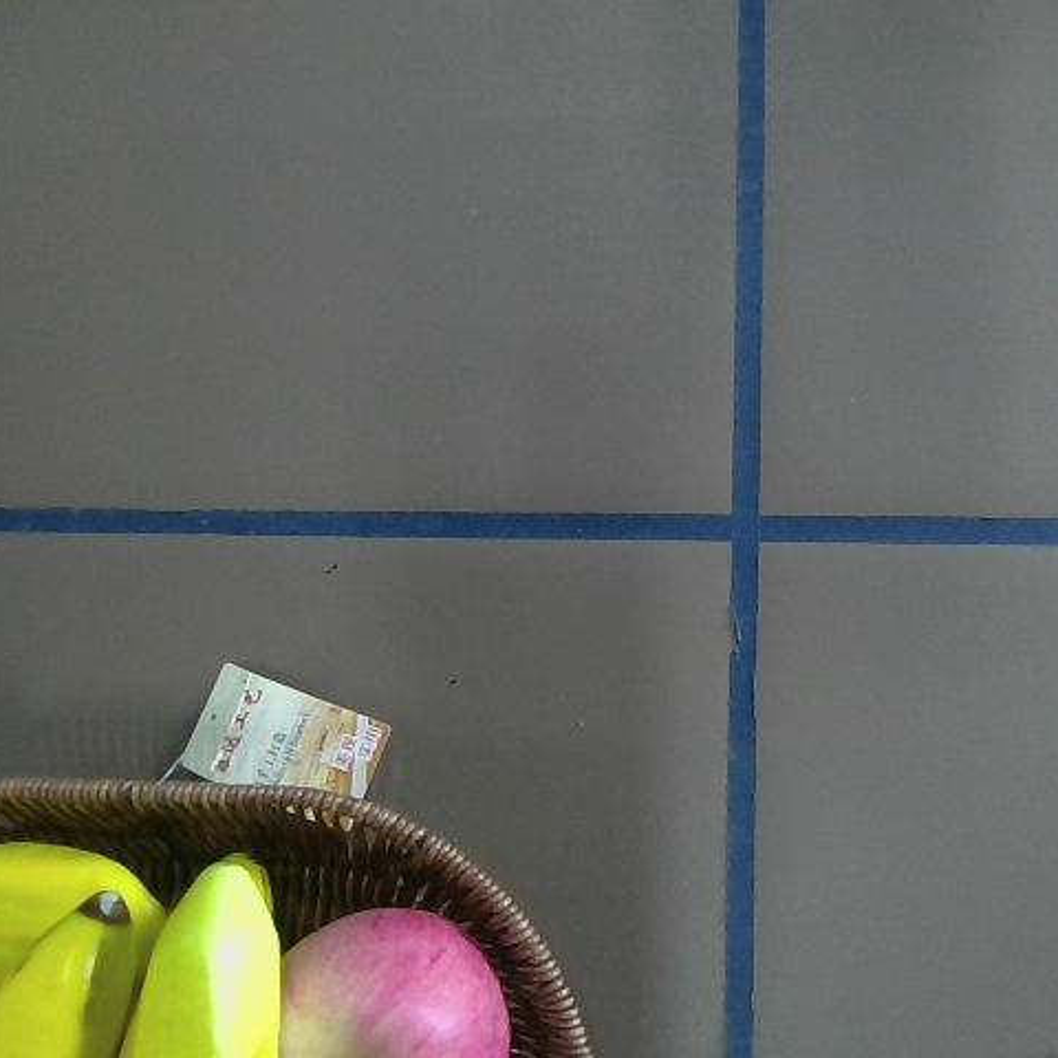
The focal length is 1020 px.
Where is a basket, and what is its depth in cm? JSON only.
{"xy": [340, 854], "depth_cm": 36.8}
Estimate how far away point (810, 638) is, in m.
0.38
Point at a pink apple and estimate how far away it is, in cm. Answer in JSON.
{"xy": [389, 981], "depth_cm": 30.5}
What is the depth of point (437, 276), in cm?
40.1
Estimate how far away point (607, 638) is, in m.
0.38
